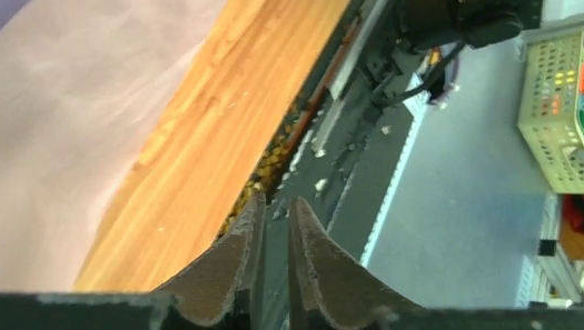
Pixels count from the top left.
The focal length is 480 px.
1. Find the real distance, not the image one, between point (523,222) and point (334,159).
About 45.2cm
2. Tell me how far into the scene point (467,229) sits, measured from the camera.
About 59.8cm
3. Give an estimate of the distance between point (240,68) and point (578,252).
About 85.0cm
